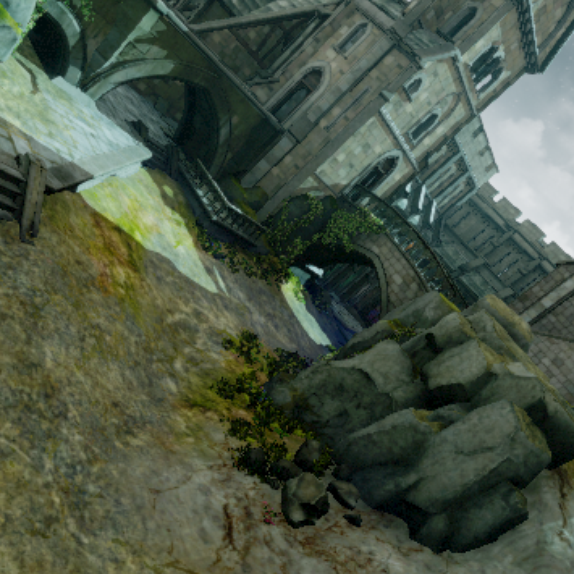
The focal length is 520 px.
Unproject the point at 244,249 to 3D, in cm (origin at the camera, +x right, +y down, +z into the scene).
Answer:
(-232, -195, 2784)

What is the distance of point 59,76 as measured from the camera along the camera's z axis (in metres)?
20.2

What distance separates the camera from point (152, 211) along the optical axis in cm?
2197

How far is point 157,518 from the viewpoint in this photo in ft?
32.4

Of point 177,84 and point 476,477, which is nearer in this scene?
point 476,477

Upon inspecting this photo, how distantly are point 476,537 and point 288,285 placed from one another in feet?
66.5

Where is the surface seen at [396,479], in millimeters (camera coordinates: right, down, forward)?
(2712, 4814, 12862)

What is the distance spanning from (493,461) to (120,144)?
17833mm

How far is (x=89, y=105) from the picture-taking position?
70.4 ft

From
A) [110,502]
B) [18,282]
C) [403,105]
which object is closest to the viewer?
[110,502]

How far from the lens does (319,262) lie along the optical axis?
34.1 metres

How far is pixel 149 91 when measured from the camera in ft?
103

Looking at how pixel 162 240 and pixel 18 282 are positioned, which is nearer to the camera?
pixel 18 282

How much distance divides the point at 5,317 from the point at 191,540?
227 inches

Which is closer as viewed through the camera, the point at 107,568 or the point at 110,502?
the point at 107,568

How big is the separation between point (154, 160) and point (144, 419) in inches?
661

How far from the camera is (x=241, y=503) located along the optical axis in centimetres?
1132

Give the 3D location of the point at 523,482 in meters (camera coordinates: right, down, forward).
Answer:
(5.51, 4.61, 12.25)

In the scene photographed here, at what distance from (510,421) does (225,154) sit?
20262mm

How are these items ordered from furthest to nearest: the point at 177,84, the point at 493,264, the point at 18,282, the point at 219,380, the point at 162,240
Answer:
the point at 493,264, the point at 177,84, the point at 162,240, the point at 219,380, the point at 18,282

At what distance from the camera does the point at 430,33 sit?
28480 mm

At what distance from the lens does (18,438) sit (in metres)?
8.64

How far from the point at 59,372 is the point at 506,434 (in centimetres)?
1009
